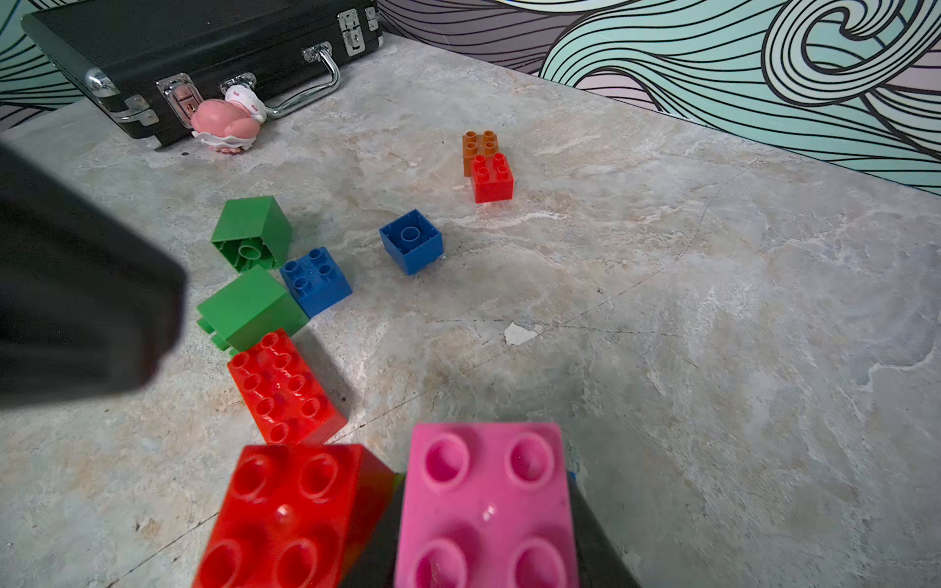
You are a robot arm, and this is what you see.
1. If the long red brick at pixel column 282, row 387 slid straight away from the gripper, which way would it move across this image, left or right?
Left.
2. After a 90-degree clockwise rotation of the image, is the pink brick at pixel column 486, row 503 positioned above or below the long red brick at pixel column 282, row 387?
Below.
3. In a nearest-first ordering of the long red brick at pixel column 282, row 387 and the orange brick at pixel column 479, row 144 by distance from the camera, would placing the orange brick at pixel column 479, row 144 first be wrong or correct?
Wrong.
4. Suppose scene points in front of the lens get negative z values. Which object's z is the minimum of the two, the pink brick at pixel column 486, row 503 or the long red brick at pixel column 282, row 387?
The long red brick.
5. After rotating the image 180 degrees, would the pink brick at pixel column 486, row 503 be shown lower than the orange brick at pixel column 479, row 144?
No.
